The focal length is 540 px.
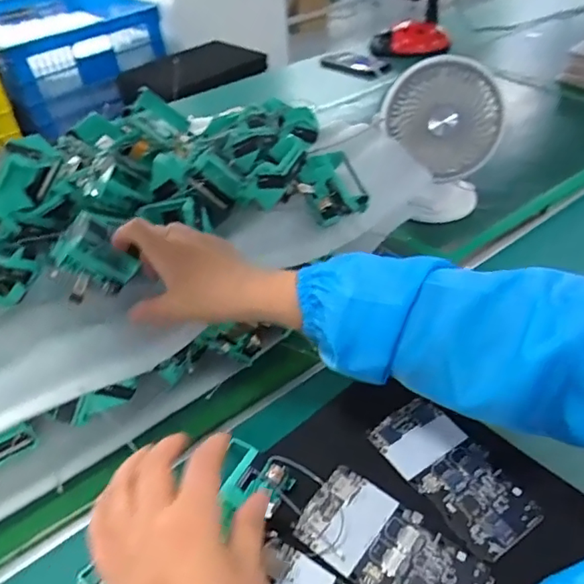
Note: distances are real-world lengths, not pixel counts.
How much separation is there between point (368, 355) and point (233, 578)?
0.585ft

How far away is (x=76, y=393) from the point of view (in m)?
0.43

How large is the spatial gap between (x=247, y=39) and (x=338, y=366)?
162.9 centimetres

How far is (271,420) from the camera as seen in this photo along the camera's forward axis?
52.4cm

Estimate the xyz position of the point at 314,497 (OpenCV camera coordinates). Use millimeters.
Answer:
(17, 156, 408)

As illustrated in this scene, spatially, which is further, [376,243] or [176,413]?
[376,243]

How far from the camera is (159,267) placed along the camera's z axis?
46.2 cm

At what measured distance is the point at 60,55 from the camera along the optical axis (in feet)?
4.89

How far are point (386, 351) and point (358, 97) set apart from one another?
962 millimetres

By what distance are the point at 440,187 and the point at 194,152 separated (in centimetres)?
31.8

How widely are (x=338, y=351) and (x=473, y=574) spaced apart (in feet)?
0.58

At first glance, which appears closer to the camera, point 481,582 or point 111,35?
point 481,582

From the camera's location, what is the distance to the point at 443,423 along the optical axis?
1.499ft

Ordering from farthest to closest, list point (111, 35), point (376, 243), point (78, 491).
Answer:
point (111, 35) > point (376, 243) > point (78, 491)

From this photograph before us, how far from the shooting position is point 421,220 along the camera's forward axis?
0.73 meters

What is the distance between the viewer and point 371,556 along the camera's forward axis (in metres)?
0.38

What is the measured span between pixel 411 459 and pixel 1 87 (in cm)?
153.2

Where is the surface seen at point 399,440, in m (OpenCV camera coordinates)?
(0.089, 0.123, 0.444)

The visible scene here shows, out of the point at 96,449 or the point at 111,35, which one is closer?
the point at 96,449

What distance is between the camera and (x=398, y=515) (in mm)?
398

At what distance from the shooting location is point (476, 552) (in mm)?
377

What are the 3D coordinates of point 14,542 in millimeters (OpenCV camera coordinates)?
(-220, 199, 426)

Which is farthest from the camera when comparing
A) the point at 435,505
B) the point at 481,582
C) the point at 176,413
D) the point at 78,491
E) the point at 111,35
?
the point at 111,35
